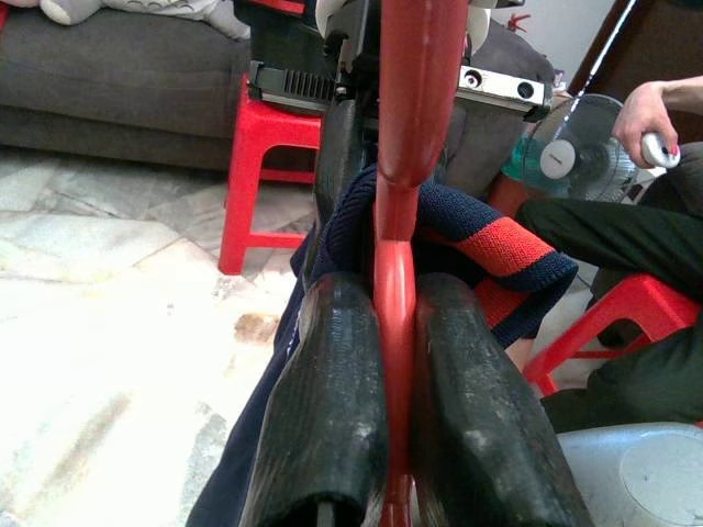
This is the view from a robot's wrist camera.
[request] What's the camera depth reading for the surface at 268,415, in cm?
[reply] 6.1 centimeters
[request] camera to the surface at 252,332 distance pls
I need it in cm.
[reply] 100.2 centimeters
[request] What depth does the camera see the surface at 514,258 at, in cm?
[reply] 9.7 centimeters
